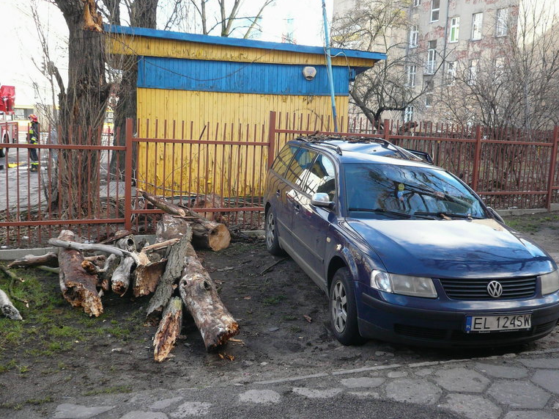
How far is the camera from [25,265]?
6918mm

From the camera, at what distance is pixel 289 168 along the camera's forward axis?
7253mm

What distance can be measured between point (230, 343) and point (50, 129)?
488cm

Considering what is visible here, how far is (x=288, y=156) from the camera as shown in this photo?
24.7 ft

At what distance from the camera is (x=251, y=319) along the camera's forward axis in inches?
218

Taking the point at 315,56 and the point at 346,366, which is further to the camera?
the point at 315,56

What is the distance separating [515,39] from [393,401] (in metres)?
18.3

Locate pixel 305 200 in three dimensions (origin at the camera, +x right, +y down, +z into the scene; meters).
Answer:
(0.29, -0.10, 6.13)

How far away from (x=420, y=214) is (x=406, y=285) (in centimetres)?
123

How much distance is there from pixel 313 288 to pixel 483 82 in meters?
14.2

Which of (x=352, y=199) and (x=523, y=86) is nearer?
(x=352, y=199)

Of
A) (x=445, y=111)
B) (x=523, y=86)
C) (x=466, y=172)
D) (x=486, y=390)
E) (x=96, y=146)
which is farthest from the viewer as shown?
(x=445, y=111)

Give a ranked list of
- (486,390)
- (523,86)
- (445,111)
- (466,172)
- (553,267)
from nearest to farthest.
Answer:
1. (486,390)
2. (553,267)
3. (466,172)
4. (523,86)
5. (445,111)

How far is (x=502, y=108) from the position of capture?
60.4 ft

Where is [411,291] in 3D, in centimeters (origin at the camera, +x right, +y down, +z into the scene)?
(103, 64, 414)

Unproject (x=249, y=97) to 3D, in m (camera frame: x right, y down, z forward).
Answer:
(-0.71, -2.65, 12.74)

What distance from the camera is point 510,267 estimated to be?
4.28m

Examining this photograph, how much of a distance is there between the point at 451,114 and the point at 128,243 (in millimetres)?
20300

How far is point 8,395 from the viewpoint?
12.7 ft

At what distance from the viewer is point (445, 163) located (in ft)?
36.8

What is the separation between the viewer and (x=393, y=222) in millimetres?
4949

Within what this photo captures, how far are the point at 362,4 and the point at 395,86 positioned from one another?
5.77m

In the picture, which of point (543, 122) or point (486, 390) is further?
point (543, 122)
